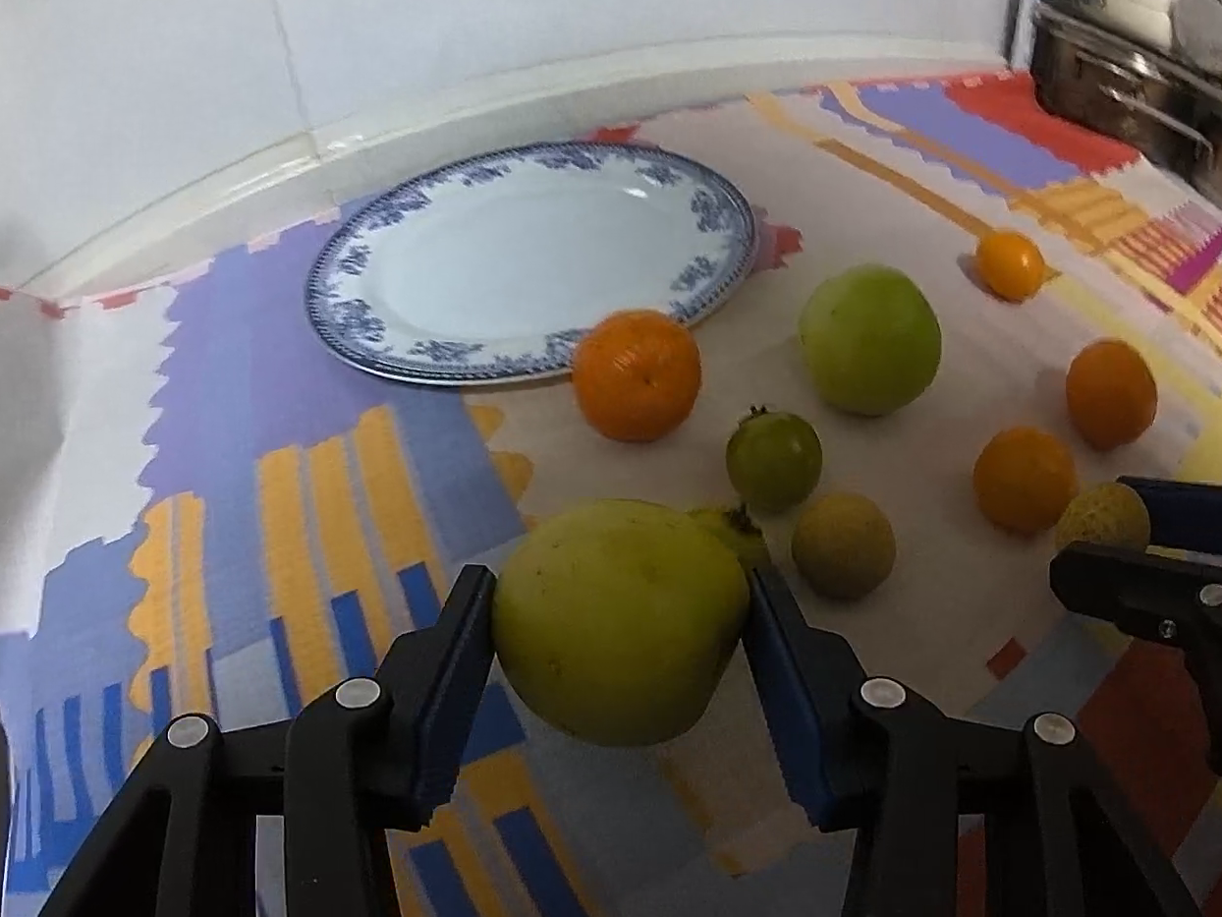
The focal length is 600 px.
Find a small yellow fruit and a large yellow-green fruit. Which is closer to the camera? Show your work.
Small yellow fruit: pixel (841, 544), depth: about 14.3 cm
Large yellow-green fruit: pixel (617, 606), depth: about 9.7 cm
Depths: 9.7 < 14.3
Closer to the camera: large yellow-green fruit
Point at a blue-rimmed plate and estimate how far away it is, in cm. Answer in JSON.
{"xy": [470, 273], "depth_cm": 27.2}
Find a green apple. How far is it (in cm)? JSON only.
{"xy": [868, 327], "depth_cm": 17.1}
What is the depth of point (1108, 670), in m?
0.122
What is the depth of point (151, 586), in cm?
16.4
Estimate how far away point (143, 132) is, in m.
0.242
